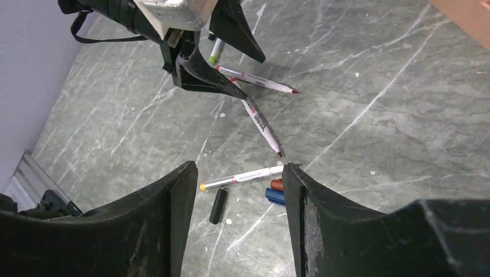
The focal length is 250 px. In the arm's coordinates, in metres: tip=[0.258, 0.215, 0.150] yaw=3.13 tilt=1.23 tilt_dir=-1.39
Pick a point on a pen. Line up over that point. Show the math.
Pen: at (244, 76)
Spot straight below the gripper: (308, 191)
Error right in the image ≈ -0.073 m
Error up in the image ≈ 0.154 m
Image right, in the arm's axes = (cos(yaw), sin(yaw)) = (cos(3.13), sin(3.13)) = (-1.000, 0.012)
Image up, in the arm's axes = (-sin(yaw), cos(yaw)) = (-0.012, -1.000)
Move = error right × image right + error up × image up = -0.073 × (-1.000, 0.012) + 0.154 × (-0.012, -1.000) = (0.071, -0.155) m
Target = tip + move = (0.258, 0.215) + (0.071, -0.155) = (0.329, 0.060) m
Length of the move = √(0.071² + (-0.155)²) = 0.170 m
Lined up before moving (within 0.02 m)? 0.170 ≥ 0.02, so no
